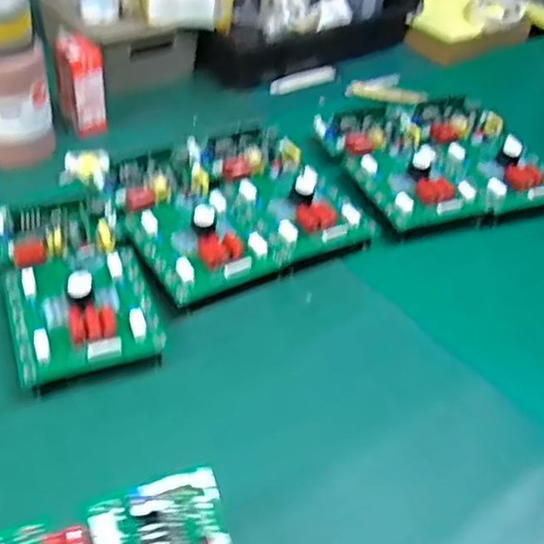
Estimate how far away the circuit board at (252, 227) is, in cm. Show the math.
Opposite edges: (97, 176), (374, 234)
Real span ≈ 31.3 cm
Span in pixels = sqrt((374 - 97)^2 + (234 - 176)^2) = 283 px
Focal length ≈ 640 px
Depth = focal length * real span / span in pixels = 640 * 31.3 / 283 = 70.8 cm
